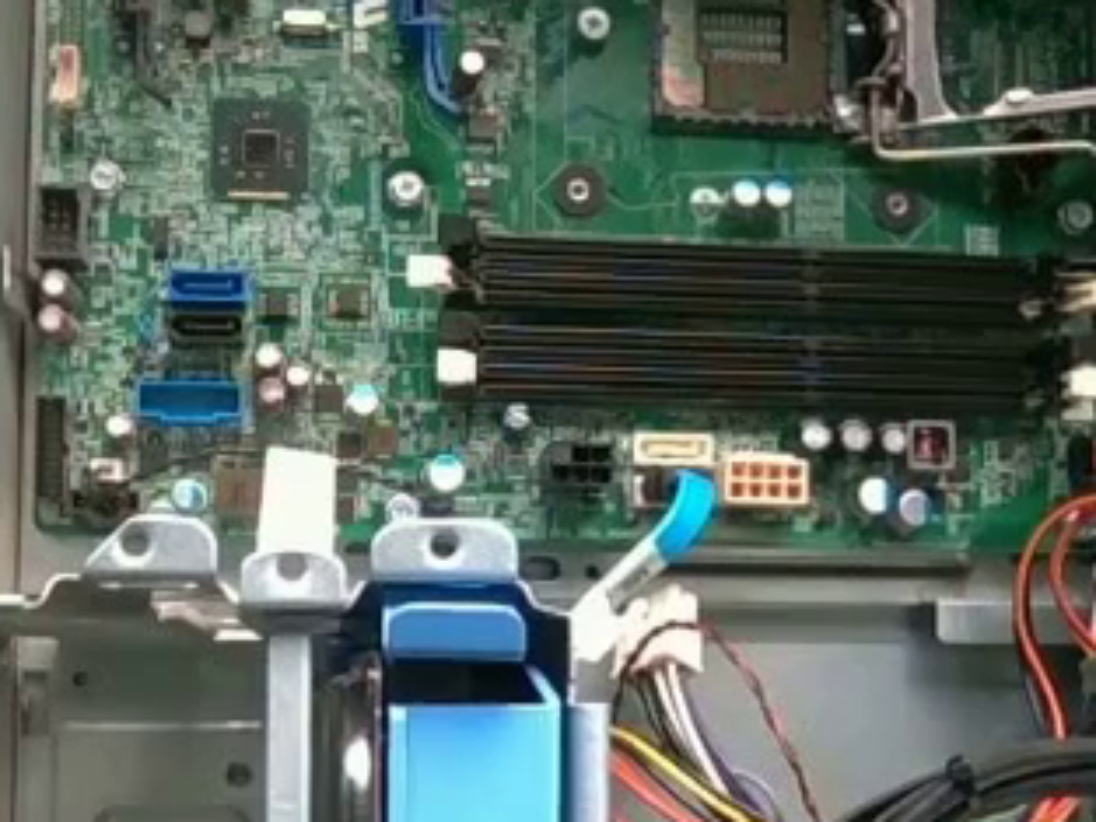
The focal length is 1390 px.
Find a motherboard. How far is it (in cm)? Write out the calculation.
Pixel: (470, 176)
Opposite edges: (40, 148), (1087, 148)
Size in pixels = 1087 - 40 = 1047 px
True size ≈ 23.9 cm
Distance from the camera = focal length · true size / size in pixels = 1390 · 23.9 / 1047 = 31.7 cm
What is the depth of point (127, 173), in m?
0.311
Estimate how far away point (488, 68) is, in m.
0.322
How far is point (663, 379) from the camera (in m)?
0.315
